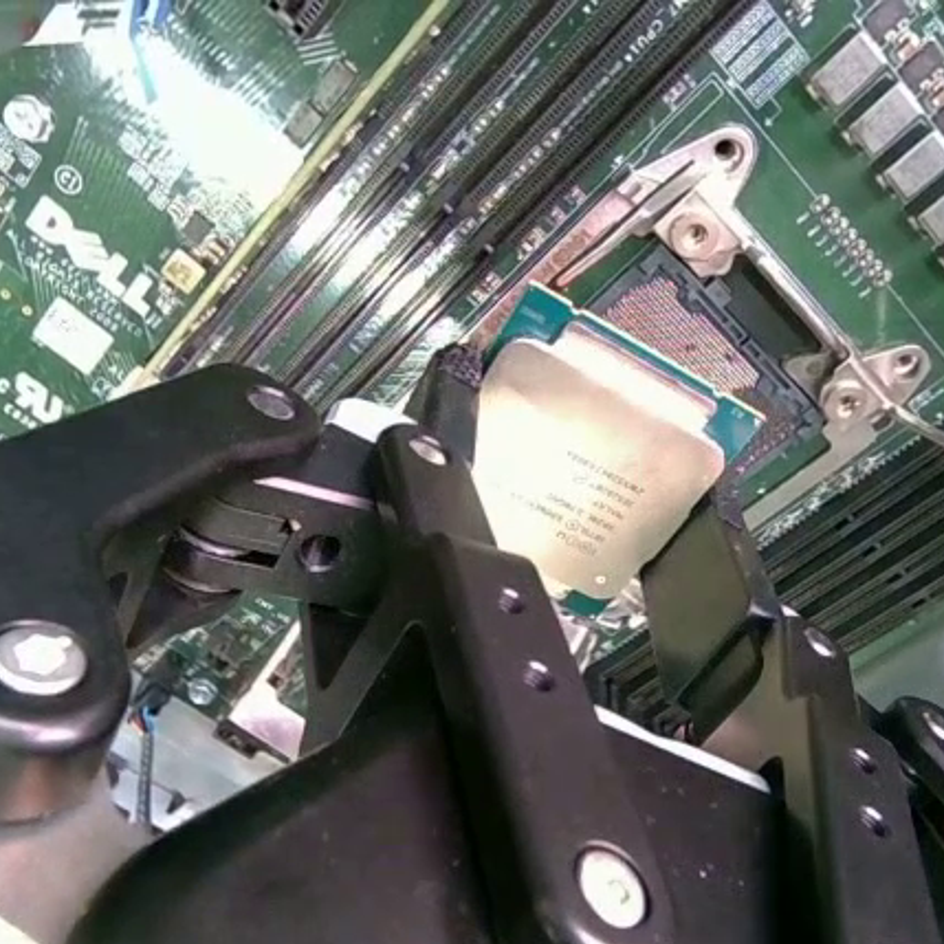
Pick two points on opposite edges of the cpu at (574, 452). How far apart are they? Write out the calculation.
Physical size: about 4.3 cm
Edges: (478, 395), (685, 520)
Apparent size = sqrt((685 - 478)^2 + (520 - 395)^2) = 242 px
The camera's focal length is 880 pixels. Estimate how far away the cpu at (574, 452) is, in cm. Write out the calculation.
Depth = focal length * physical size / apparent size = 880 * 4.3 / 242 = 15.6 cm
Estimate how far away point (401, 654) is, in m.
0.091
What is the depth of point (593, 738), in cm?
7.5
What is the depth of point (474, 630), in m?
0.080
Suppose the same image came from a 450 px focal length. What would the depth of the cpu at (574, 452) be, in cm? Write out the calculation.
Depth = focal length * physical size / apparent size = 450 * 4.3 / 242 = 8.0 cm
